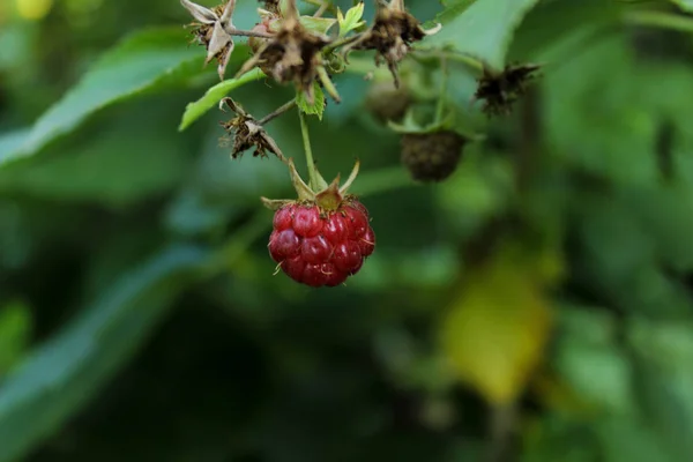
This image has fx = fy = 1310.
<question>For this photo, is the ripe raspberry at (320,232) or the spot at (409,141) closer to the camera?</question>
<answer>The ripe raspberry at (320,232).</answer>
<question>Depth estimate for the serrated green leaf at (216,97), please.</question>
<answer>18.9 cm.</answer>
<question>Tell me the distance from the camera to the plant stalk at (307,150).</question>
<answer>19.3 cm.</answer>
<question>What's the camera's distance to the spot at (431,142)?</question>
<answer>22.0 cm.</answer>
